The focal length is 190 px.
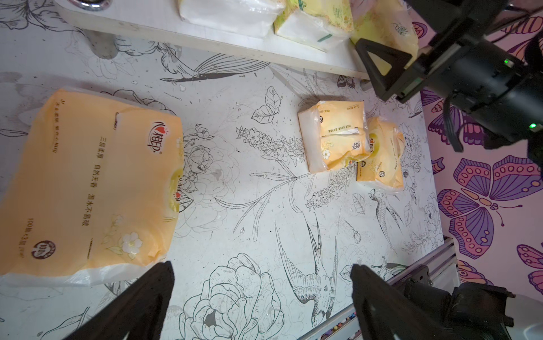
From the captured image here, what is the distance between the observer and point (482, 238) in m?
0.511

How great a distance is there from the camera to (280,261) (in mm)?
265

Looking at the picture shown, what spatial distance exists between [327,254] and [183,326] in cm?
22.1

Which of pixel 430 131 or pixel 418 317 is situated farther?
pixel 430 131

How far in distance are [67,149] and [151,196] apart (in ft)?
0.213

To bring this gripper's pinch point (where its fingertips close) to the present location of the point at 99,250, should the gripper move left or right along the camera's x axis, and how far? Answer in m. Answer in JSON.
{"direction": "left", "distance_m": 0.120}

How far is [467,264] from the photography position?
0.536 metres

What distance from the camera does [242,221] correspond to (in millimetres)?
245

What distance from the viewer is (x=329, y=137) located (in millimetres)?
297

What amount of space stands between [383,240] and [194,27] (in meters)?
0.461

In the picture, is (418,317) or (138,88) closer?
(418,317)

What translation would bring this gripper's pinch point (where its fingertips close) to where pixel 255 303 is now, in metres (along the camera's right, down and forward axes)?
(-0.009, 0.112, 0.145)

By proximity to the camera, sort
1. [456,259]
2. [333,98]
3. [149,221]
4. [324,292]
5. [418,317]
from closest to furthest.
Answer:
[418,317] < [149,221] < [324,292] < [333,98] < [456,259]

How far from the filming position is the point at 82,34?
18.6 centimetres

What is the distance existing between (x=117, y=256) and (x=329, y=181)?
0.980 feet

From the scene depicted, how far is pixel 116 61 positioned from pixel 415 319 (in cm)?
28.4

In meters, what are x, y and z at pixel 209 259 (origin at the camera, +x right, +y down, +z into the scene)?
(-0.061, 0.100, 0.220)

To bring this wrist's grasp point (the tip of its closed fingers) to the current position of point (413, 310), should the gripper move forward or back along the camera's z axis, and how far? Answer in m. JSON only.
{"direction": "back", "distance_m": 0.031}

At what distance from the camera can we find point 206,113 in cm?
23.8

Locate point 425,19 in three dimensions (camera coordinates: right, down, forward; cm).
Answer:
(14.8, -12.5, 17.3)

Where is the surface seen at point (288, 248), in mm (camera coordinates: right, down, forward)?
(37, 110, 275)

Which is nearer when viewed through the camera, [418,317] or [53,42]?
[418,317]

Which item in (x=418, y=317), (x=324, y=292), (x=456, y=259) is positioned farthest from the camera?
(x=456, y=259)

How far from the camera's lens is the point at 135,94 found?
203mm

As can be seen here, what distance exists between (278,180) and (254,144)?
6.1 cm

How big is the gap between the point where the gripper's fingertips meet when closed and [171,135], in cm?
13.7

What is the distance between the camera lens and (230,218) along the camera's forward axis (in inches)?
9.34
